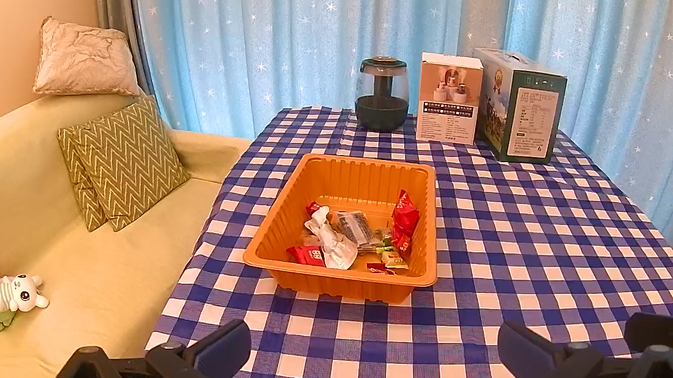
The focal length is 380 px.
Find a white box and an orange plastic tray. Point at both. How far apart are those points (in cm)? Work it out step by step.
White box: at (451, 80), depth ~ 74.9 cm
Orange plastic tray: at (341, 183), depth ~ 61.3 cm
Gap in the image plane ~ 32.5 cm
Depth gap = 74.9 - 61.3 = 13.6 cm
Total distance = sqrt(gap in the image plane**2 + depth gap**2) = sqrt(32.5**2 + 13.6**2) = 35.2 cm
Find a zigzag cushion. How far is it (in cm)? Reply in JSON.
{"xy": [127, 153], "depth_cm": 105.7}
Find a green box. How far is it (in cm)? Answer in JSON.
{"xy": [521, 94], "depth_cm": 67.4}
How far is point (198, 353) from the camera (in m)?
0.097
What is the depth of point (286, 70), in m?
1.160
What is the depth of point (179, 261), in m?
0.966
